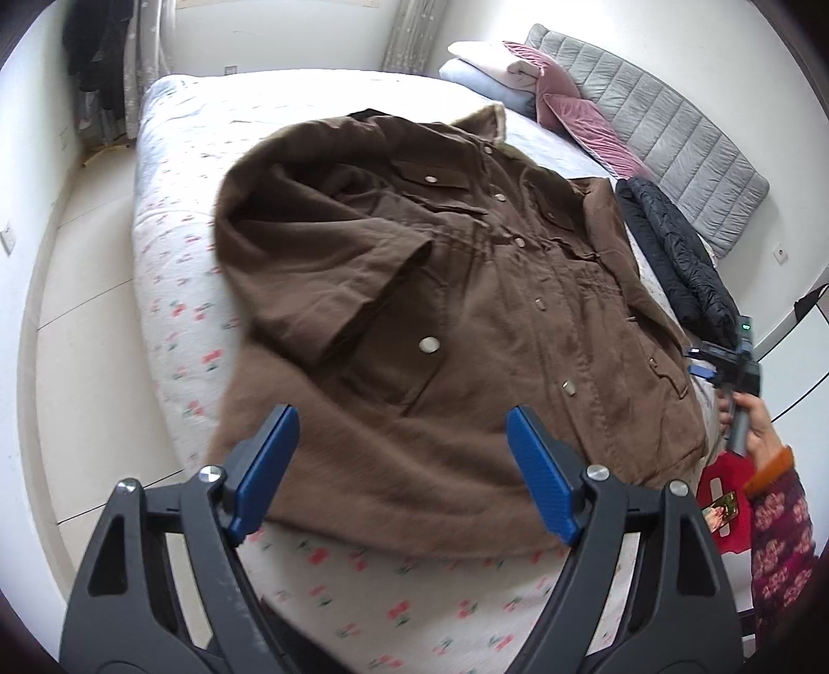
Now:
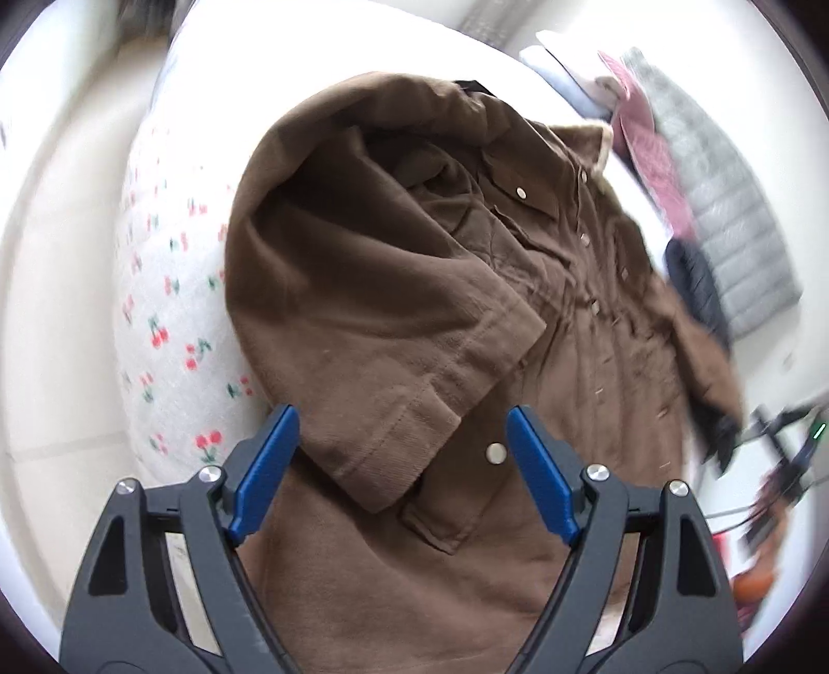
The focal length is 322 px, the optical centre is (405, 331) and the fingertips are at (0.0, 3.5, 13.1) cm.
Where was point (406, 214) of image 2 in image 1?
[319, 203]
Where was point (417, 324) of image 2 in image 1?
[335, 258]
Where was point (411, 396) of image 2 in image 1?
[332, 292]
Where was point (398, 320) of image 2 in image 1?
[323, 260]
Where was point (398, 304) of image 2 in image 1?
[322, 251]
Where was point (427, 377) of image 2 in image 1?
[343, 283]
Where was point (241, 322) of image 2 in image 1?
[229, 273]
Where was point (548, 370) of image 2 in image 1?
[472, 287]
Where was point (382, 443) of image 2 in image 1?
[311, 314]
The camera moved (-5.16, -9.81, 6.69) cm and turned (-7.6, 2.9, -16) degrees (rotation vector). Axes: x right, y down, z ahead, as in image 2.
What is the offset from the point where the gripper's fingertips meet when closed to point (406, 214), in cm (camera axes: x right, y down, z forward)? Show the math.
In image 1: (319, 203)
Lens distortion: too large to triangulate
Estimated depth ≈ 17.7 cm
Right of the camera ≈ 0.0 cm
Down from the camera ≈ -6.8 cm
Offset = (right, down, depth) − fingertips = (0.0, -6.8, 17.7) − (0.0, 3.5, 13.1) = (0.0, -10.3, 4.6) cm
Between the fingers? no
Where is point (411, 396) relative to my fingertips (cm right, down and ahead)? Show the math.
In image 1: (332, 292)
Lens distortion: small
Corrected for the turn = (332, 292) rotated by (7.6, -2.9, 16) degrees = (333, 226)
Shift in y = 226 − 396 = -170 px
Pixels from centre = 226 − 331 = -105 px
Depth = (focal length × move down − pixels from centre × move ahead) / shift = (322 × (-9.81) − (-105) × 6.69) / (-170) = (-3158.82 − (-702.45)) / (-170) = -2456.37 / (-170) = 14.4 cm
Right of the camera = (x − centre x) × depth / focal length = (411 − 405) × 14.4 / 322 = 0.3 cm
Down from the camera = (y − centre y) × depth / focal length = (396 − 331) × 14.4 / 322 = 2.9 cm
Offset = (right, down, depth) − fingertips = (0.3, 2.9, 14.4) − (0.0, 3.5, 13.1) = (0.3, -0.6, 1.3) cm
Between the fingers? no
